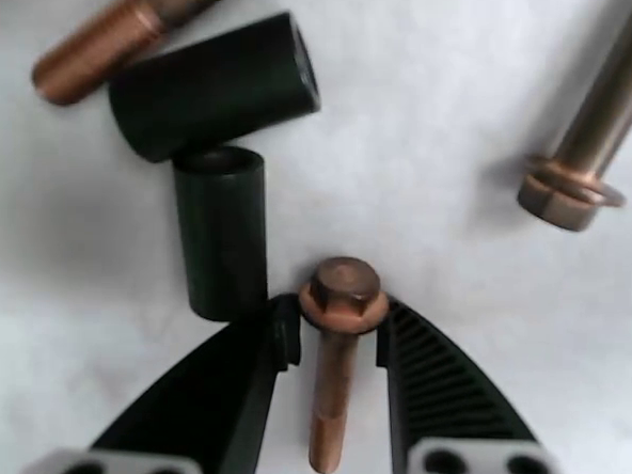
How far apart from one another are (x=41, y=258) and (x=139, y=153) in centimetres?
4.7

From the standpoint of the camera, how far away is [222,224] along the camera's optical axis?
0.111 meters

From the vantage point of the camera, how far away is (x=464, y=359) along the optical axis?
0.342ft

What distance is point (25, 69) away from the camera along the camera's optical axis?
0.357 ft

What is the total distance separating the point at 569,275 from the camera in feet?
0.412

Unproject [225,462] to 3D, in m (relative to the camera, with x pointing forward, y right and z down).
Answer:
(0.081, -0.015, 0.038)

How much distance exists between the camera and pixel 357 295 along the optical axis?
0.115 meters

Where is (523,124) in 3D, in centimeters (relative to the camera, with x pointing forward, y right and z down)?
(11.1, 4.8, -2.6)

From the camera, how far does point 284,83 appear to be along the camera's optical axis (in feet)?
0.314

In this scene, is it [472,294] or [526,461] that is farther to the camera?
[472,294]

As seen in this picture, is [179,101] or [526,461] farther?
[179,101]

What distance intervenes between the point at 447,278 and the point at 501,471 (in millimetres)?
61

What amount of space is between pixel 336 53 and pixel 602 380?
11.9 cm

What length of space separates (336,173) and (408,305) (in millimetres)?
41

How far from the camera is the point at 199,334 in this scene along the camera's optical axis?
139mm

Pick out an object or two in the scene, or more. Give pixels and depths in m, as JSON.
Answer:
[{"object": "gripped bolt", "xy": [330, 411], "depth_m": 0.139}]

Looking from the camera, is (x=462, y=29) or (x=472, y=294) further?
(x=472, y=294)

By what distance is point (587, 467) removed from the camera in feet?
0.510
